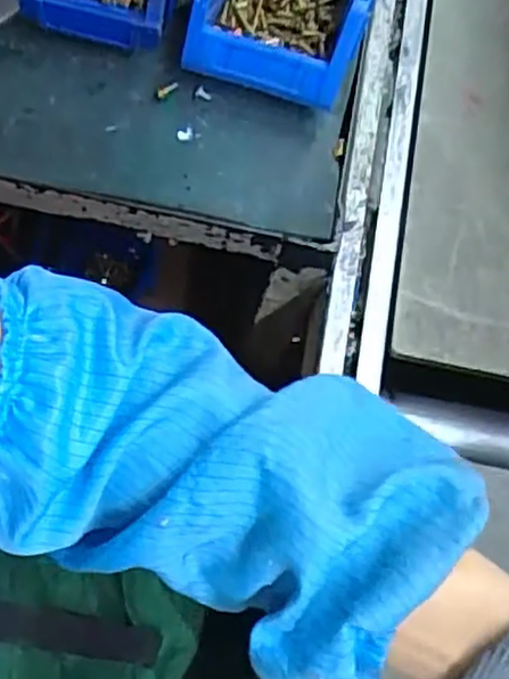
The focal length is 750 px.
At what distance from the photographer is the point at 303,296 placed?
55.9 cm

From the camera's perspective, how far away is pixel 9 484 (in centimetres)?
27.9

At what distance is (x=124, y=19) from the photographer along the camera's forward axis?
49.3 centimetres

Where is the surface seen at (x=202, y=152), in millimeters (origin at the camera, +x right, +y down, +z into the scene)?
(-37, -129, 514)

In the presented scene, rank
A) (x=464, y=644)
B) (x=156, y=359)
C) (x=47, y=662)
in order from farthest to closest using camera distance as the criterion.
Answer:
(x=47, y=662)
(x=156, y=359)
(x=464, y=644)

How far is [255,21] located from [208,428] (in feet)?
1.127

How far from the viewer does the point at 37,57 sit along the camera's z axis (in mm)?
512

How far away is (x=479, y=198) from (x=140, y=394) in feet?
1.114

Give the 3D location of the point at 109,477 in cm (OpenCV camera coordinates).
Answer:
(-6.0, 5.7, 30.3)

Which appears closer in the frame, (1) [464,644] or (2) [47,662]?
(1) [464,644]

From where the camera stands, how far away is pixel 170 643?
1.732 feet

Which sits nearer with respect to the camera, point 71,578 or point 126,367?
point 126,367

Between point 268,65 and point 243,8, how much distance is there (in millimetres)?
60

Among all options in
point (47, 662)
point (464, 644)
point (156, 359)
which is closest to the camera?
point (464, 644)

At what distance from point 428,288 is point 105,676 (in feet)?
1.129

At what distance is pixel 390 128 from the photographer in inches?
22.13

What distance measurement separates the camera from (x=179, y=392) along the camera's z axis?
0.292 metres

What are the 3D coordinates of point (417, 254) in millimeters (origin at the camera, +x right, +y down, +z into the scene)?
(108, -57, 522)

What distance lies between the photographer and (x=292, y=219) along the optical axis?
1.647 feet

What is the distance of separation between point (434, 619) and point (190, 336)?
14.2 cm

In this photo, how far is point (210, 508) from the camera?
0.934 ft

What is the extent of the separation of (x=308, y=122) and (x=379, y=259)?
0.106 meters
